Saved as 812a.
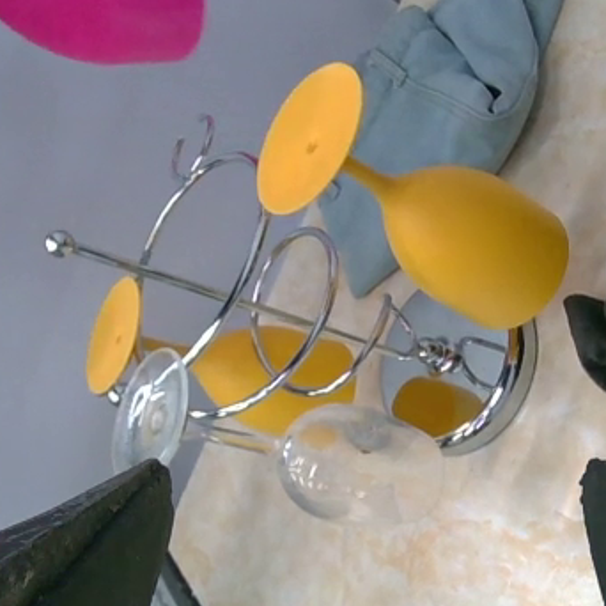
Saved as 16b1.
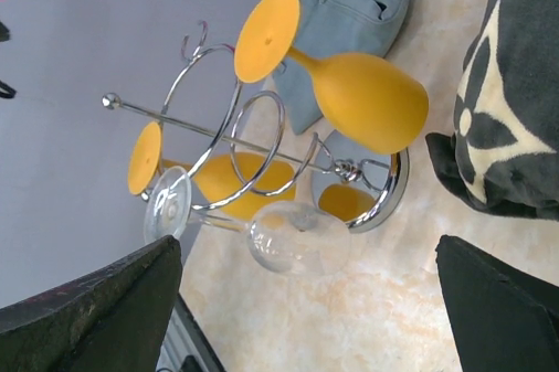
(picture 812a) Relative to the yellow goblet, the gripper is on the left.
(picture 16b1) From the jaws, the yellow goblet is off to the right as seen in the photo.
